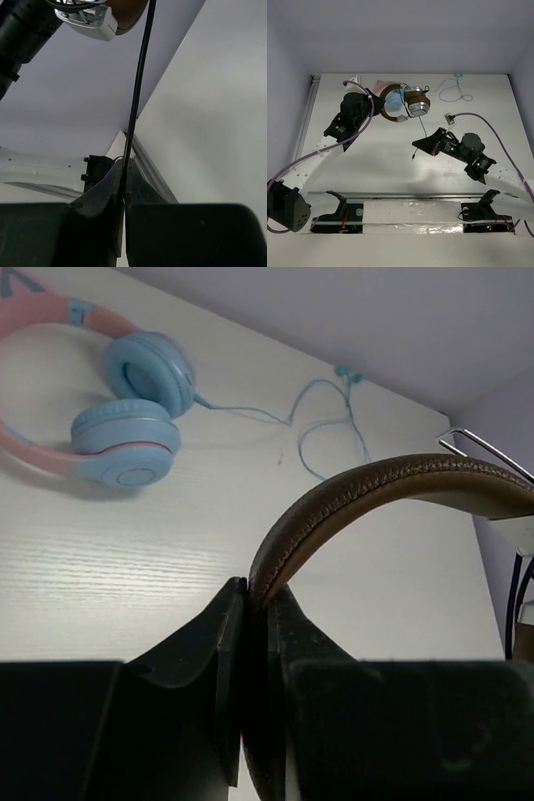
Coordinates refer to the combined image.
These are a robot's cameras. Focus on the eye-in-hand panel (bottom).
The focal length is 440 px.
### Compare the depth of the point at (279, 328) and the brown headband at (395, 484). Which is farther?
the point at (279, 328)

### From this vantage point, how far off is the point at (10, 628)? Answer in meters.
0.325 meters

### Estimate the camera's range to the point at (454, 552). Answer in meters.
0.729 meters

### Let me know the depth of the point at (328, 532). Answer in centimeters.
12.3 centimeters

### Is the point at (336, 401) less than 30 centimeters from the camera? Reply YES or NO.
NO

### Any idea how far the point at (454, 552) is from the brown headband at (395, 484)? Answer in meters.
0.671 meters

